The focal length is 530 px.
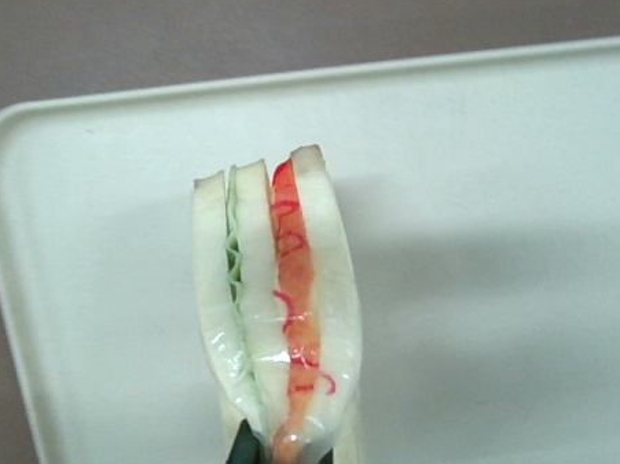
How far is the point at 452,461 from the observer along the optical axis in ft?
0.910

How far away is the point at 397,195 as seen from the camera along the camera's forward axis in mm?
262

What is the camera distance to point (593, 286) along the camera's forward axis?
0.865 feet

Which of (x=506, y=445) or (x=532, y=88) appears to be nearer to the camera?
(x=532, y=88)

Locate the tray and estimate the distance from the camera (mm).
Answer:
[543, 284], 264 mm

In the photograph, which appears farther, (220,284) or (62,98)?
(62,98)

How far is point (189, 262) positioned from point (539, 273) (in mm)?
176

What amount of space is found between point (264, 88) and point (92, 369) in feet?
0.553

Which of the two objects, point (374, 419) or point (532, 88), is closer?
point (532, 88)

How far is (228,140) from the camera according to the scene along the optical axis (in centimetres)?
26.1

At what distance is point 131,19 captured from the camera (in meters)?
0.258

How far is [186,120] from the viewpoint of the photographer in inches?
10.27

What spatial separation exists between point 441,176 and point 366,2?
88mm

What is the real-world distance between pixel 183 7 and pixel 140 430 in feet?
0.701

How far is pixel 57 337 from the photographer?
27.6cm

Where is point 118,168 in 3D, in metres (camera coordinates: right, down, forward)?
(-0.092, -0.030, 0.264)

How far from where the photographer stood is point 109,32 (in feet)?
0.851

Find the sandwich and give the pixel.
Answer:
[275, 313]

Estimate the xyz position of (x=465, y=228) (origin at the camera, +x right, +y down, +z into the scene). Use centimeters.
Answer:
(7.7, -0.1, 26.2)
